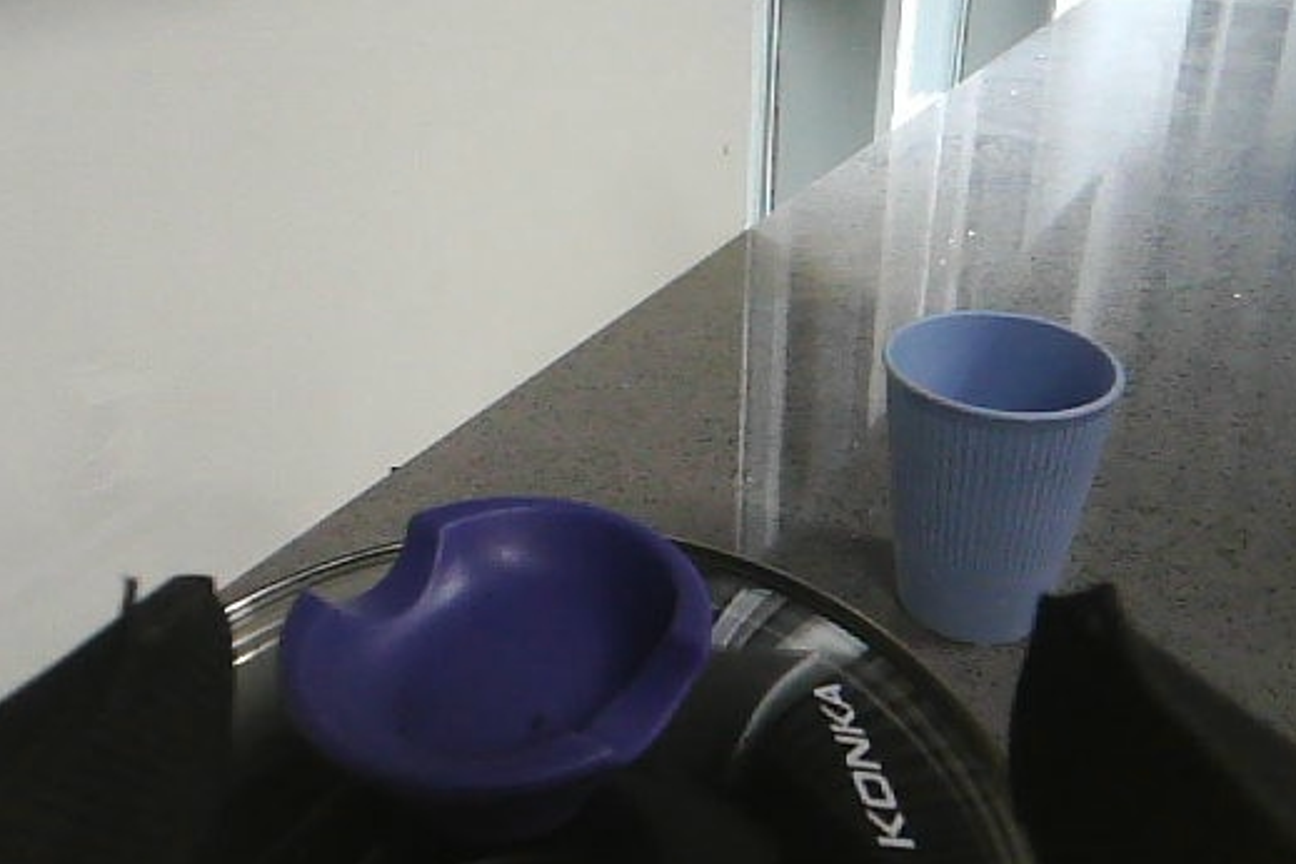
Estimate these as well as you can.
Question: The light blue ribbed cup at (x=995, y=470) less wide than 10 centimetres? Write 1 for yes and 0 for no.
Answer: 1

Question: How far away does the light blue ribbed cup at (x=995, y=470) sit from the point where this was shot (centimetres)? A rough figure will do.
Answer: 43

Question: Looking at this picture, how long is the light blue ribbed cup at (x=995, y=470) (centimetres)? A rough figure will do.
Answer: 13

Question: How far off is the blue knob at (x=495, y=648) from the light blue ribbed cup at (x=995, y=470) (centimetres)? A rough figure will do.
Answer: 28

